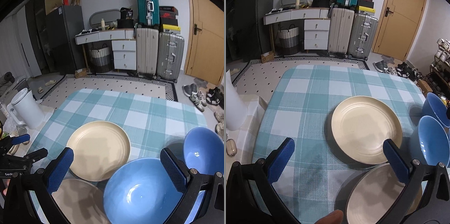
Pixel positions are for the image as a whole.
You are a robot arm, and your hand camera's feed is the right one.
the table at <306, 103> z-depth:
14 inches
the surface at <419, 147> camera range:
8 inches
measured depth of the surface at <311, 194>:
7 inches
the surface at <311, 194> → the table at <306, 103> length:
11 inches
